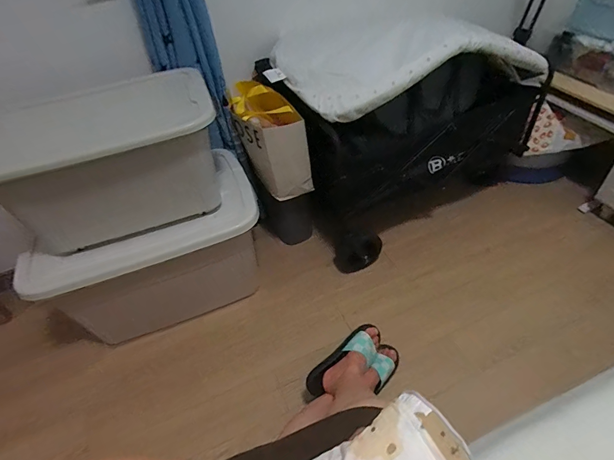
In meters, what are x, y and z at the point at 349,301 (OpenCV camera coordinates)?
(0.145, 0.243, 1.221)

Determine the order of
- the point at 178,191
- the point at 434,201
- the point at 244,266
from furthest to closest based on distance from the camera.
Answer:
the point at 434,201 > the point at 244,266 > the point at 178,191

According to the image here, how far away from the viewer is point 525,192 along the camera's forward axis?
5.003 feet

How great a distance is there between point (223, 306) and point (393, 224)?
0.70 metres

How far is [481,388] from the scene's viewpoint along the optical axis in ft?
3.11

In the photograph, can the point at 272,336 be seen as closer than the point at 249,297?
Yes

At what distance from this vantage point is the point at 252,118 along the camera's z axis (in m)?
1.04

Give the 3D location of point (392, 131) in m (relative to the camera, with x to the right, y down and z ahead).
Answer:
(0.267, -0.305, 1.105)

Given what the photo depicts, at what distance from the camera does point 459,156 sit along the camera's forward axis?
1.18m

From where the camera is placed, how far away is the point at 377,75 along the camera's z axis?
3.164ft

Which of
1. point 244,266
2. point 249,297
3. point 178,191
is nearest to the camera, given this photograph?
point 178,191

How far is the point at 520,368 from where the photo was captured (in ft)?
3.17

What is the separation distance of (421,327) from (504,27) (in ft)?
4.17

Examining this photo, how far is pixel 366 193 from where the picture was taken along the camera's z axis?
119.7 centimetres

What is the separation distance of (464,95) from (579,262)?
74.0cm

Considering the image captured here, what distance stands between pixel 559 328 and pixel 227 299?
104.2 centimetres

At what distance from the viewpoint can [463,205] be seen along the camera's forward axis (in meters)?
1.47

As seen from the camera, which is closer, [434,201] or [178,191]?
[178,191]

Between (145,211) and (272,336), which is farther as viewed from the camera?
(272,336)

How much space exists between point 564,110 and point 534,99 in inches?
6.58

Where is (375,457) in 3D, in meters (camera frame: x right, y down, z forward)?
(0.051, 0.168, 0.266)

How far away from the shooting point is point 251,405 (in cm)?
99.5

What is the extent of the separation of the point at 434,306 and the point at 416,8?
1.11 metres
